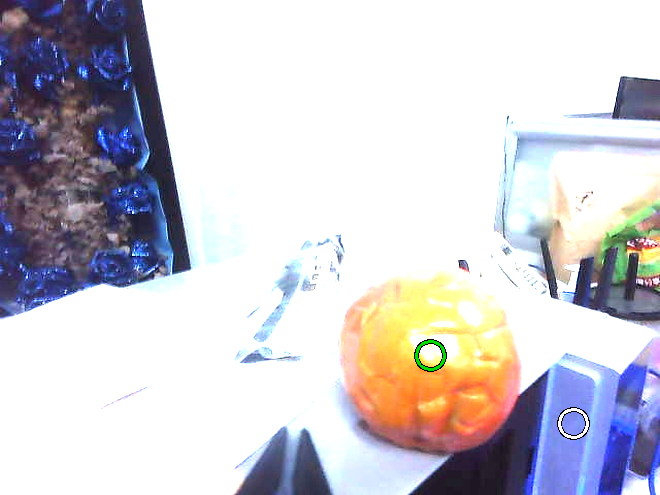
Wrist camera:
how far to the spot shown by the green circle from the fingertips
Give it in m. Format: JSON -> {"estimate_m": 0.084}
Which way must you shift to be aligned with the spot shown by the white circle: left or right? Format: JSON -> {"estimate": "right"}
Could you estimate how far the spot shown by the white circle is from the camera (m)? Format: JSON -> {"estimate_m": 0.277}
